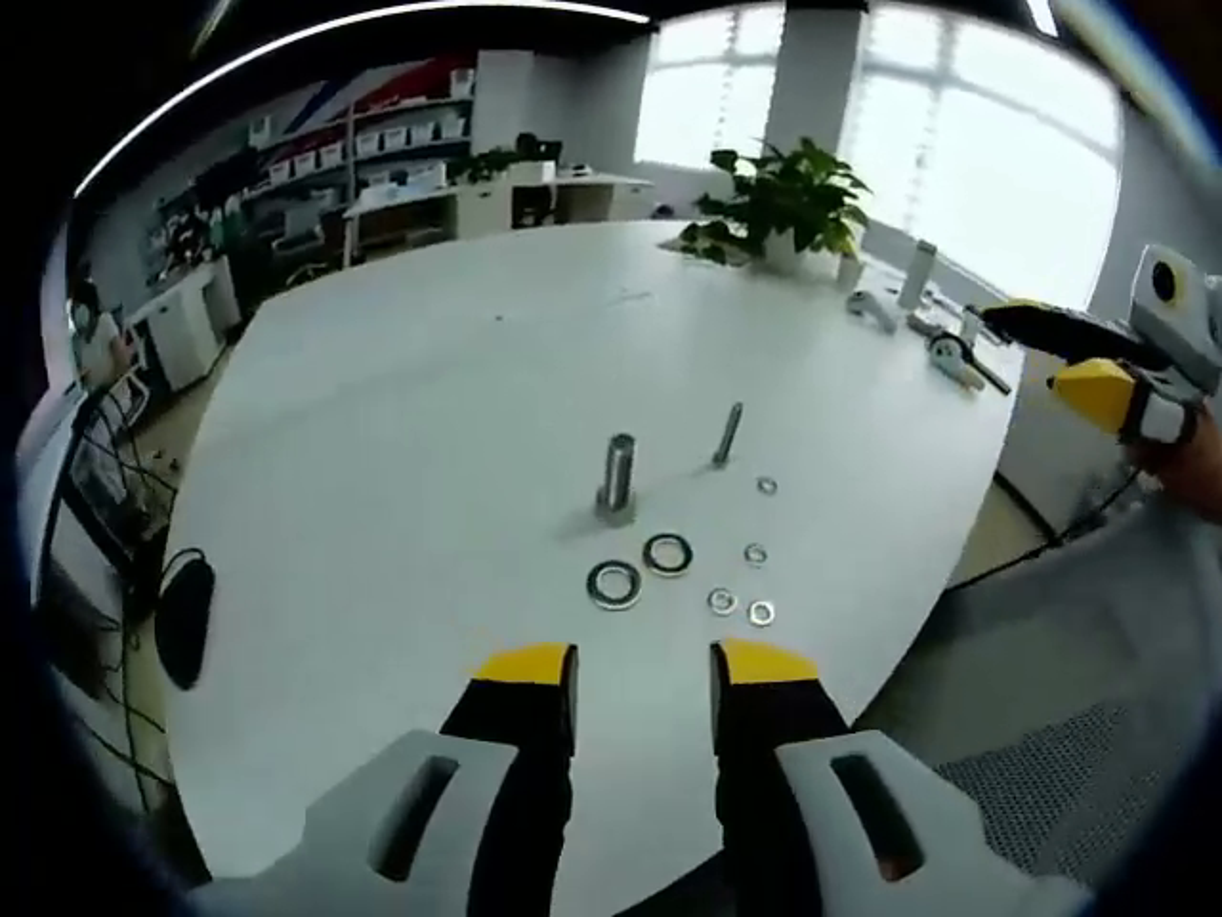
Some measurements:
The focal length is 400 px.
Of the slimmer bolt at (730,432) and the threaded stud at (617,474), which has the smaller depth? The threaded stud
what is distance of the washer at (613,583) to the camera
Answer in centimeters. 25.6 centimeters
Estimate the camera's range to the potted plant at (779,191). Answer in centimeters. 71.8 centimeters
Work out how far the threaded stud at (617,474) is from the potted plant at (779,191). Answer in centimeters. 83.8 centimeters
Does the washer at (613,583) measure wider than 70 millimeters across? No
